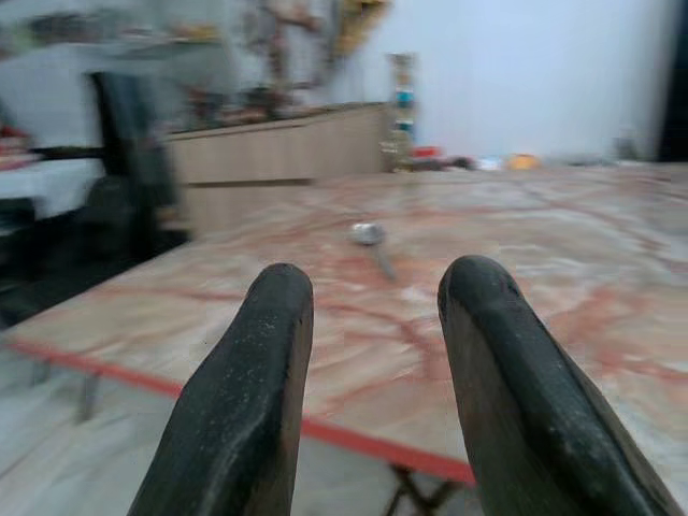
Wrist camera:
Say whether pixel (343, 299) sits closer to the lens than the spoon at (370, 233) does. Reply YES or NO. YES
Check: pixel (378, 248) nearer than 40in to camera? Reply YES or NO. YES
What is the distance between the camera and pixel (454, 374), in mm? 99mm
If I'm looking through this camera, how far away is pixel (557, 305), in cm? 42.1cm
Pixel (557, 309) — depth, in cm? 41.6cm
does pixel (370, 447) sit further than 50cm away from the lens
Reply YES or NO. NO
